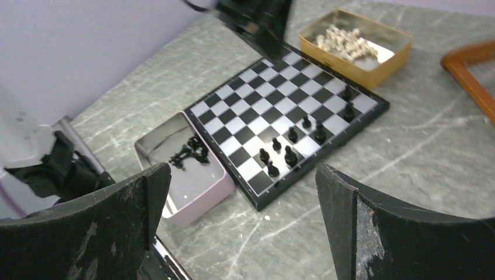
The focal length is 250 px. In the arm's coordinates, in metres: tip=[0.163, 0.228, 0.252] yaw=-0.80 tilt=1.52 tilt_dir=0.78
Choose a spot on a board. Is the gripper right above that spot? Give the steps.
Board: pixel (257, 93)
Going straight down, the gripper lands at: (295, 259)
Gap right in the picture ≈ -0.042 m
Gap up in the picture ≈ 0.307 m
Picture right, in the arm's axes = (cos(yaw), sin(yaw)) = (cos(-0.80), sin(-0.80)) = (0.697, -0.717)
Picture up, in the arm's axes = (-sin(yaw), cos(yaw)) = (0.717, 0.697)
Move = gap right × picture right + gap up × picture up = -0.042 × (0.697, -0.717) + 0.307 × (0.717, 0.697) = (0.191, 0.244) m
New position = tip + move = (0.163, 0.228) + (0.191, 0.244) = (0.354, 0.472) m
Distance to move = √(0.191² + 0.244²) = 0.310 m
Lined up (within 0.02 m)? 0.310 ≥ 0.02, so no
